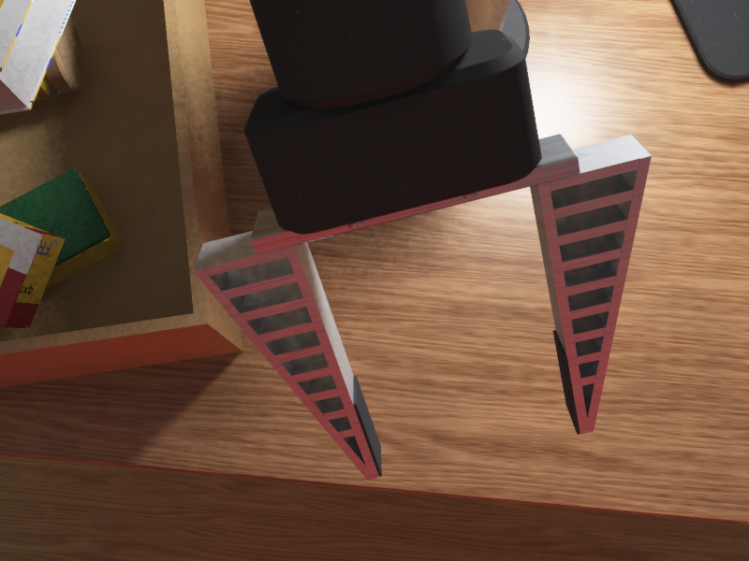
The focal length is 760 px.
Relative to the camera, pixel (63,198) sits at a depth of 56cm.
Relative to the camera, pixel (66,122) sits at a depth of 61cm.
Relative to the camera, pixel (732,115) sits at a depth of 61cm.
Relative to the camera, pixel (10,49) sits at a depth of 44cm.
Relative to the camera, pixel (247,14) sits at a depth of 64cm.
